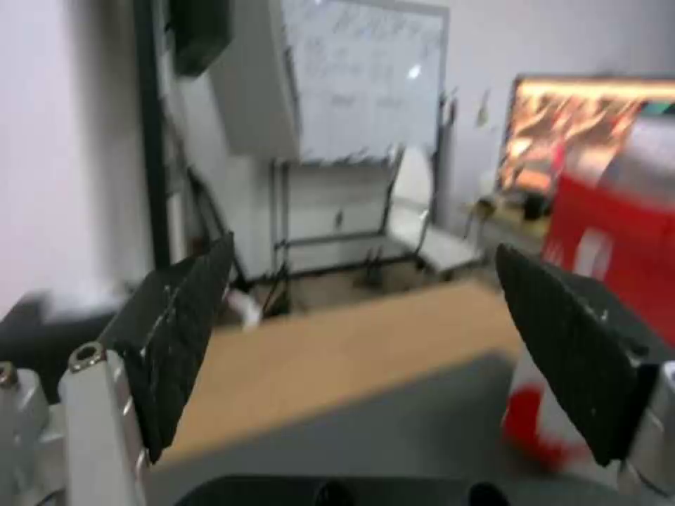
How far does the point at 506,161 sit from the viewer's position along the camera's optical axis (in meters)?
1.501

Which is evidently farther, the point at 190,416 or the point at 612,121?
the point at 612,121

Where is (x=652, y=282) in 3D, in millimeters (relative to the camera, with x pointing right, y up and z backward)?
(270, -19, -290)

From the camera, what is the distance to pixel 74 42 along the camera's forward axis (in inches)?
20.68

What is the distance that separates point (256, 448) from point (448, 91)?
3.527 meters

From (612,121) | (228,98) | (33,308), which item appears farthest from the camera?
(228,98)

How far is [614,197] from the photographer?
0.313 meters

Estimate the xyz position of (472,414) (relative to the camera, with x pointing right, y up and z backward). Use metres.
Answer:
(0.202, -0.182, -0.509)

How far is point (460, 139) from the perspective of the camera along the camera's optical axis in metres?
3.597

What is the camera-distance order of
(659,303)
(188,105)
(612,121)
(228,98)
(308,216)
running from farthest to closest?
(308,216), (188,105), (228,98), (612,121), (659,303)

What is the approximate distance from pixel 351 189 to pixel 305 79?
95.0 centimetres

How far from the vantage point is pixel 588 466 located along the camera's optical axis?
0.397 metres

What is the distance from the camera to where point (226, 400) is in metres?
0.517

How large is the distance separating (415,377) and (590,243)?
12.52 inches

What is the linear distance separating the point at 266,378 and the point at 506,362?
0.432 m

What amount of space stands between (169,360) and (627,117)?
1692 mm

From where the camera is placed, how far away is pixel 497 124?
12.385 feet

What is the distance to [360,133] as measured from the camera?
10.196 feet

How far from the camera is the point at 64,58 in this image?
0.508 metres

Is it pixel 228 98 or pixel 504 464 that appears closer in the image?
pixel 504 464

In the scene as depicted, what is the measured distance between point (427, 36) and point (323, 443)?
3.354m

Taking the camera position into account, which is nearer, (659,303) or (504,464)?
(659,303)

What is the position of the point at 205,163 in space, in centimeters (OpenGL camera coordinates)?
(-105.8, 54.0, -275.1)
